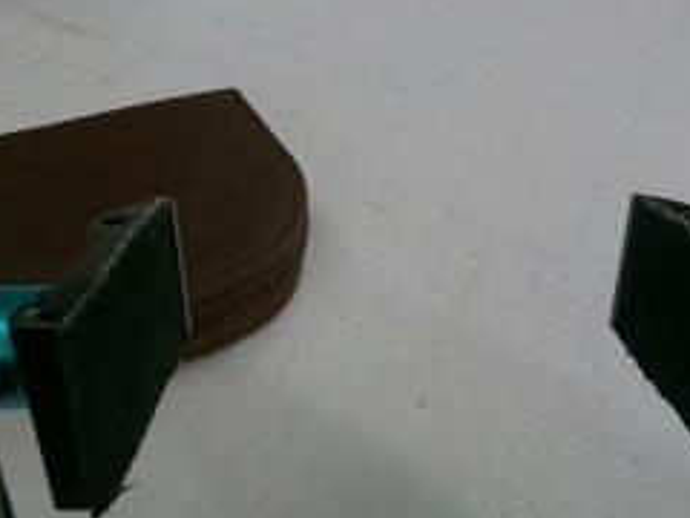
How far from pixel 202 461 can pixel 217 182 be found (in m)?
0.072

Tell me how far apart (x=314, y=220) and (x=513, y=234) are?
6.4 cm

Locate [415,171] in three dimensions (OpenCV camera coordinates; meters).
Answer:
(0.025, -0.031, 0.220)

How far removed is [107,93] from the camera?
24.6 cm

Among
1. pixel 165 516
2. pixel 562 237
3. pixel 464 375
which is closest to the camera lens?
pixel 165 516

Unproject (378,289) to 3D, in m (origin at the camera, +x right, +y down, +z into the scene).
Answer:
(0.010, 0.009, 0.184)

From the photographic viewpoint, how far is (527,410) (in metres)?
0.158

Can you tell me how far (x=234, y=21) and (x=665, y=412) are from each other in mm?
238

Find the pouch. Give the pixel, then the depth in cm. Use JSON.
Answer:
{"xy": [104, 159], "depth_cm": 17.6}

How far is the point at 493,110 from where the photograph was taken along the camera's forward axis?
0.247 meters

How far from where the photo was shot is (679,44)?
28.8cm

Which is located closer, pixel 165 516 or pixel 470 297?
pixel 165 516

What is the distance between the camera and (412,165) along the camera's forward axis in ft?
0.731

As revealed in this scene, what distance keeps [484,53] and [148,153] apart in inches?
6.52

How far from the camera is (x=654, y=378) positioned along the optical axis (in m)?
0.103

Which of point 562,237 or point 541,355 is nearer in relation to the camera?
point 541,355

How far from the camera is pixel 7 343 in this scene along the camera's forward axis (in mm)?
77

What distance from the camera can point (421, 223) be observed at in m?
0.203
